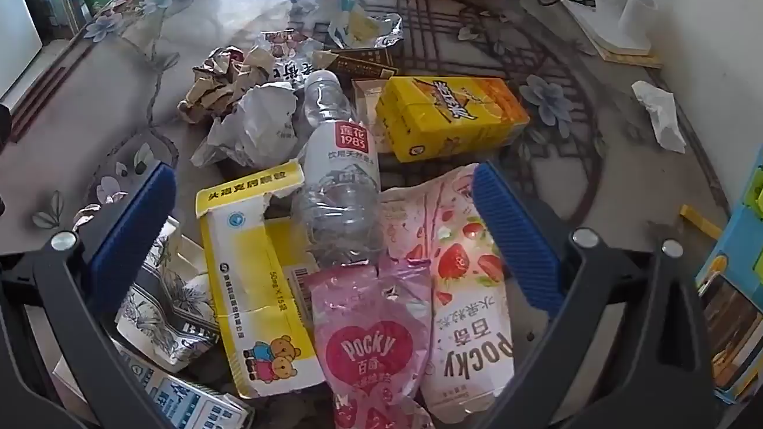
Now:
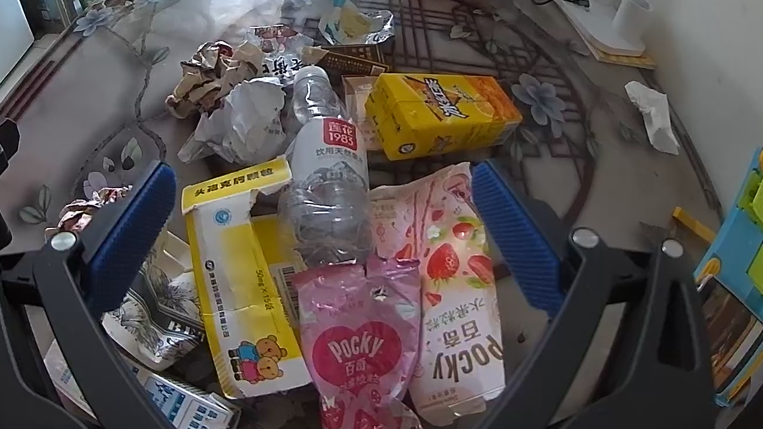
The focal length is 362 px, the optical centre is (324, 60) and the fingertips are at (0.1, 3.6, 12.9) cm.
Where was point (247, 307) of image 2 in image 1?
[261, 308]
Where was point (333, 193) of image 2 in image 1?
[345, 195]
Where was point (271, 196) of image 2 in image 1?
[284, 199]
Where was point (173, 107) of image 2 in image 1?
[186, 112]
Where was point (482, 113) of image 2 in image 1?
[490, 114]
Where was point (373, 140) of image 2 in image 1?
[383, 143]
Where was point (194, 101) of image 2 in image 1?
[207, 106]
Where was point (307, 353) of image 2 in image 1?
[320, 352]
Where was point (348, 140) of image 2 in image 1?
[360, 143]
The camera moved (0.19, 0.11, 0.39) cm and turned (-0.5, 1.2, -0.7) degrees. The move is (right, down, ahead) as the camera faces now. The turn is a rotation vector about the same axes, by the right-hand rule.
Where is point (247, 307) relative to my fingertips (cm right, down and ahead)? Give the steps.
Match in image 1: (261, 308)
Lens distortion: too large to triangulate
Depth ≈ 14.9 cm
Right of the camera ≈ -3.9 cm
Down from the camera ≈ 12.6 cm
Offset = (right, down, depth) - fingertips = (-3.9, 12.6, 14.9) - (0.1, 3.6, 12.9) = (-4.0, 9.0, 2.0) cm
If I closed now, would that point be between the fingertips? no
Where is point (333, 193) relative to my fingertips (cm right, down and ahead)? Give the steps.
Match in image 1: (345, 195)
Lens distortion: small
Without the rotation = (345, 195) rotated by (0.5, -1.2, 0.7) degrees = (336, 191)
Disparity in x = 336 - 333 = 3 px, too small to triangulate
Depth ≈ 19.4 cm
Right of the camera ≈ 0.5 cm
Down from the camera ≈ 7.5 cm
Offset = (right, down, depth) - fingertips = (0.5, 7.5, 19.4) - (0.1, 3.6, 12.9) = (0.4, 3.9, 6.5) cm
If I closed now, would that point be between the fingertips? no
